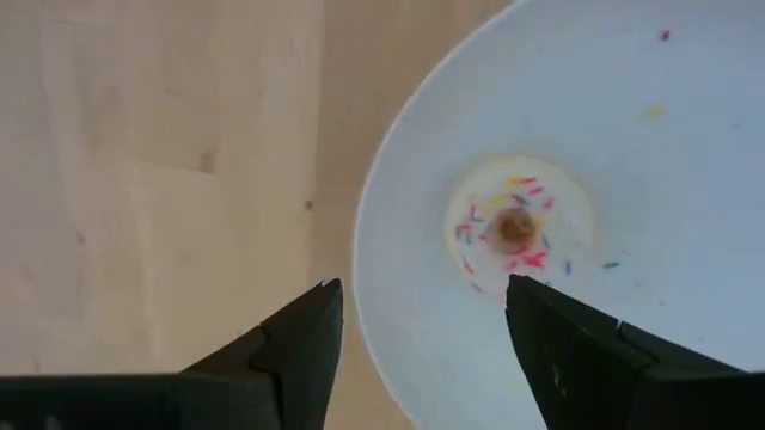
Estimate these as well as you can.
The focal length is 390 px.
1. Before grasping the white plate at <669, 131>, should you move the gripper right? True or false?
true
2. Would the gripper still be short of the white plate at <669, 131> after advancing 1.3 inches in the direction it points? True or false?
false
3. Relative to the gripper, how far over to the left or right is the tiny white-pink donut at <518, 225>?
1.2 inches to the right
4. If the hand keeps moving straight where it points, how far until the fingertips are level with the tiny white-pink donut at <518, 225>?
approx. 0.7 inches
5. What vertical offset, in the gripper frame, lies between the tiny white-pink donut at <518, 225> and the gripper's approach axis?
0.5 inches up
